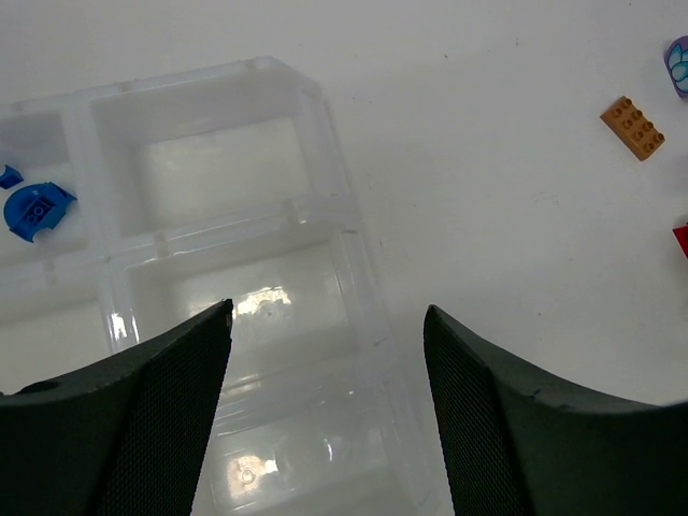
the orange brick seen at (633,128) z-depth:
42.7 centimeters
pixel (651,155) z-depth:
43.6 centimeters
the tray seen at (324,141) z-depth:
35.2 centimeters
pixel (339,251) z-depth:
33.8 centimeters
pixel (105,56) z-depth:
37.4 centimeters
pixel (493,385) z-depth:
8.0 centimeters
